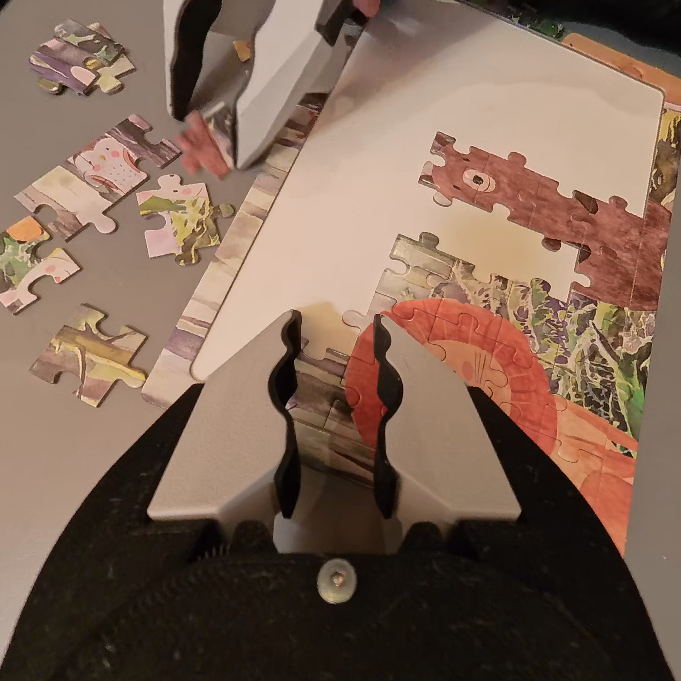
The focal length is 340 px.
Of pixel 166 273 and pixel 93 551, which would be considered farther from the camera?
pixel 166 273

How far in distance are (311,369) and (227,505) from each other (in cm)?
8.8

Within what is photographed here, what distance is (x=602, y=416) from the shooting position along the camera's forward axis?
15.7 centimetres

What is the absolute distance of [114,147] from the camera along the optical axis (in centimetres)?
16.6

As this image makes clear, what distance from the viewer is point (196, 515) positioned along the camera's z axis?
62mm

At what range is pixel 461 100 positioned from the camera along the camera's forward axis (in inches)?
7.77

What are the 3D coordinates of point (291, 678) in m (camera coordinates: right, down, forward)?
(-0.006, 0.042, 0.040)

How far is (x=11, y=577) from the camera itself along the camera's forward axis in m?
0.118

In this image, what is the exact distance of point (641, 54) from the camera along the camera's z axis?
0.730 ft

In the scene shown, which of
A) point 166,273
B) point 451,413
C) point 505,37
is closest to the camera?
point 451,413

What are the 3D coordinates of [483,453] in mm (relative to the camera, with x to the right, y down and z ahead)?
(32, 26, 74)

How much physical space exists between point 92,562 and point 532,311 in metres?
0.185

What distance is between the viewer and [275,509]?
70 mm

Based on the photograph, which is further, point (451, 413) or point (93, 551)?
point (451, 413)

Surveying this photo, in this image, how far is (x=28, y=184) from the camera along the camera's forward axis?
157 mm

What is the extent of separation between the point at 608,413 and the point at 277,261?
0.174 meters

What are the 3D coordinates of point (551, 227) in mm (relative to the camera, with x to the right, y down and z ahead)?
(114, -61, 182)

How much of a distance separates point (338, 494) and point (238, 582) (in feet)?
0.306

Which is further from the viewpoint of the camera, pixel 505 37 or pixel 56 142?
pixel 505 37

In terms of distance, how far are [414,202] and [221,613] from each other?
0.180m

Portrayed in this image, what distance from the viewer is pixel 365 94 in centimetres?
19.1

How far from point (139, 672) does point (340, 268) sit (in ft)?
0.481

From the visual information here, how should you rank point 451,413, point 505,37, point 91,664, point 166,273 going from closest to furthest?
point 91,664 → point 451,413 → point 166,273 → point 505,37
